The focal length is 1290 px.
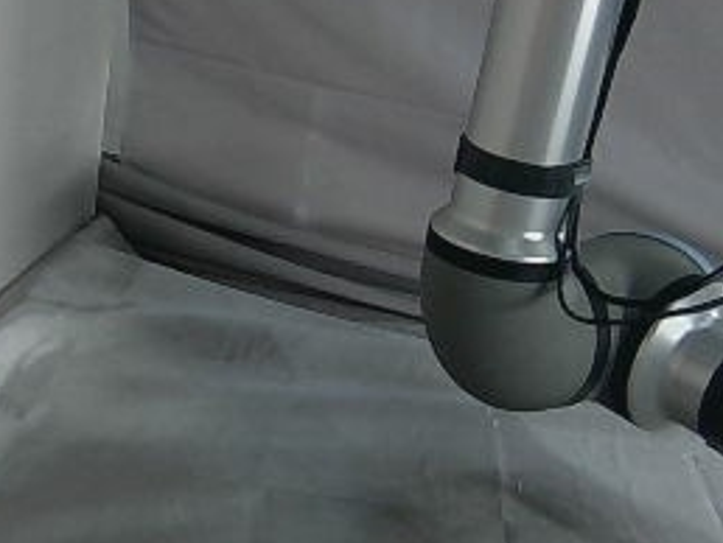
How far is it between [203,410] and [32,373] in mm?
141

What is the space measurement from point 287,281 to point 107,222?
0.653ft

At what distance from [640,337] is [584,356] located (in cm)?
4.2

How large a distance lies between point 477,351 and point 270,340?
0.369 m

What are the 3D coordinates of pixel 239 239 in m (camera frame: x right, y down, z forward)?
(-0.130, -0.034, 1.373)

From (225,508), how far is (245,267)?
47.1 cm

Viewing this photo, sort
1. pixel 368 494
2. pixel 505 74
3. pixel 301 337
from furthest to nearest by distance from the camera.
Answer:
pixel 301 337, pixel 368 494, pixel 505 74

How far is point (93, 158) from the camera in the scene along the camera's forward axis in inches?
52.13

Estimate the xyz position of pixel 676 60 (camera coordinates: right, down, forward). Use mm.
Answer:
(299, -202, 1280)

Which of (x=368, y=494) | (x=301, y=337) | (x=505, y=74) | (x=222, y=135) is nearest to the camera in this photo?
(x=505, y=74)

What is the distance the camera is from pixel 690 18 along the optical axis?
126.8cm

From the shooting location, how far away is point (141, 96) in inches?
53.93

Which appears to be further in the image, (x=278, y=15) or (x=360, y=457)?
(x=278, y=15)

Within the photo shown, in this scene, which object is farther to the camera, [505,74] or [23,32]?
[23,32]

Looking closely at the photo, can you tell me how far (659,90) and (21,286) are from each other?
63.9 cm

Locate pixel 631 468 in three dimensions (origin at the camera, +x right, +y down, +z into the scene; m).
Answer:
(0.226, 0.167, 1.111)

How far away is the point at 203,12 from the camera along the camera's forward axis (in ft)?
4.308

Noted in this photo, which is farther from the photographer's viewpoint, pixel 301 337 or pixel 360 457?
pixel 301 337

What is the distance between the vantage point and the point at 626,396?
90.5cm

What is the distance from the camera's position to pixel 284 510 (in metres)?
0.935

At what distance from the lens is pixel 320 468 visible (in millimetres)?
1003

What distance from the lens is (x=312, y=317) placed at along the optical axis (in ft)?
4.178

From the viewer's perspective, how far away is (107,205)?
4.475 feet
